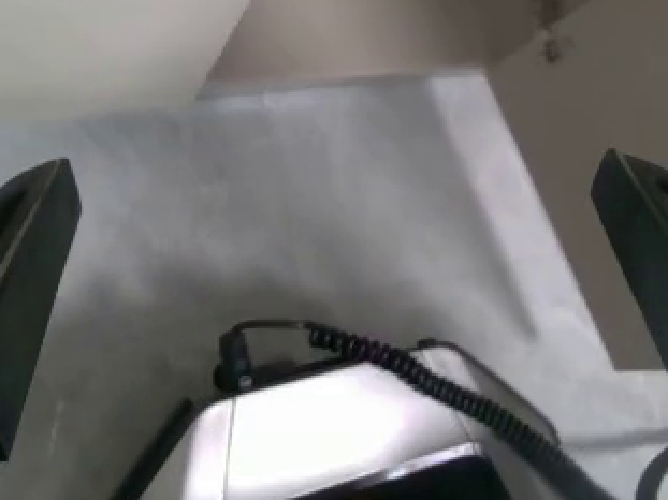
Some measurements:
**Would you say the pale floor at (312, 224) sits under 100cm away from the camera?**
Yes.

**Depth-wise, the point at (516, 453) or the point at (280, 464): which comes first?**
The point at (280, 464).

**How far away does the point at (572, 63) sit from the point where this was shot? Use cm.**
67.9cm.

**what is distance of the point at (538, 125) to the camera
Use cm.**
74.5cm.

